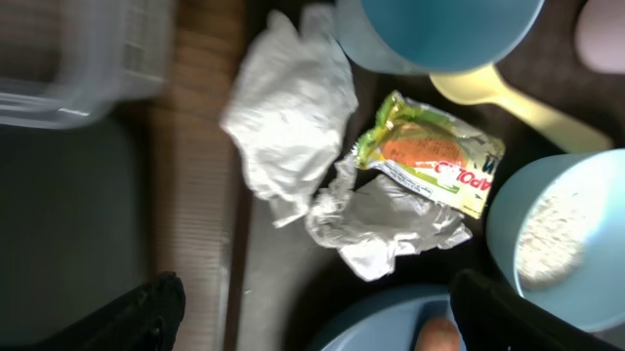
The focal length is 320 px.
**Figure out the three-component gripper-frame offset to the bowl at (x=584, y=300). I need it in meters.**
right: 0.190 m, down: 0.104 m, forward: 0.090 m

